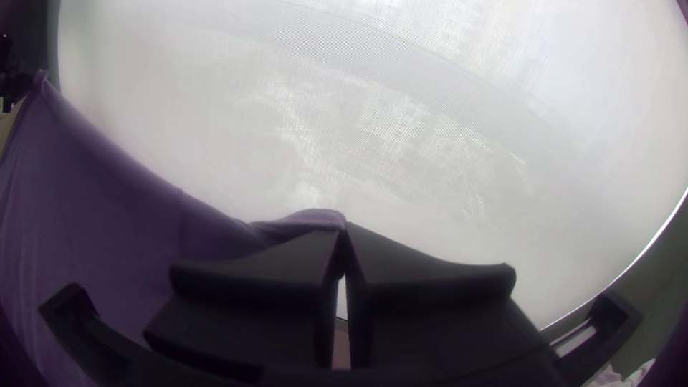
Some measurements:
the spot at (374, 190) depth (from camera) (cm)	31
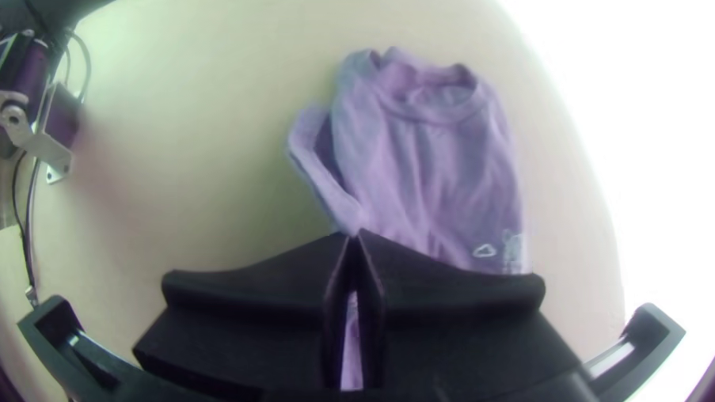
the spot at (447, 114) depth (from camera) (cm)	19
